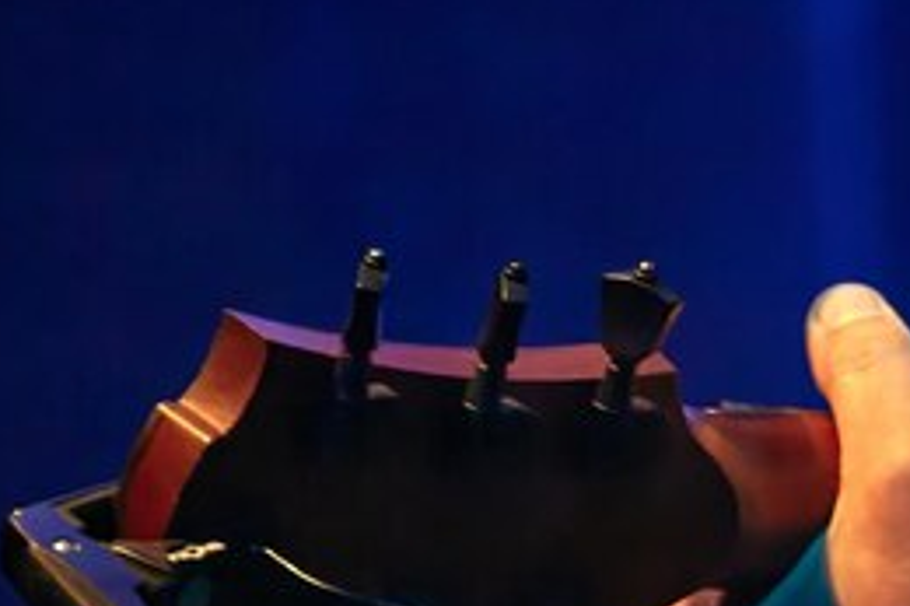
Operator: Give me the depth of the tuning peg near 362,327.
Robot: Around 95.0 cm.
Operator: What depth does the camera see the guitar headstock near 383,530 at?
Robot: Around 96.4 cm.
